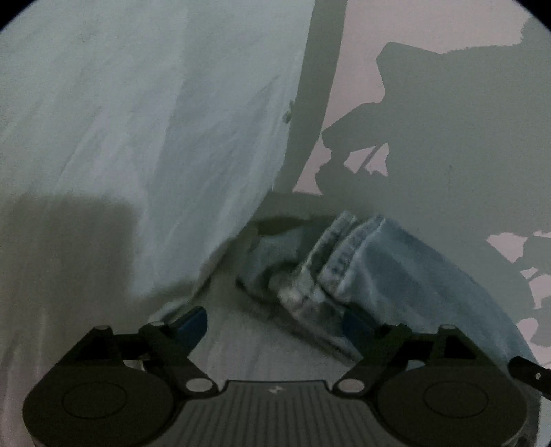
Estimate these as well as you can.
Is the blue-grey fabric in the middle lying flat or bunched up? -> It is bunched up and folded over itself.
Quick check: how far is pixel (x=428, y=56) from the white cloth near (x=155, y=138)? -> approx. 32.1cm
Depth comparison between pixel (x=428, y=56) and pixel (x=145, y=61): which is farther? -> pixel (x=428, y=56)
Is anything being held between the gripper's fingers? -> No, nothing
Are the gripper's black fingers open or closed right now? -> The gripper is open, with a clear gap between its fingers.
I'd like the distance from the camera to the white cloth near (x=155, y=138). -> approx. 13.2cm
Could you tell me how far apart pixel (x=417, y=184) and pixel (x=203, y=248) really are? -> approx. 27.9cm
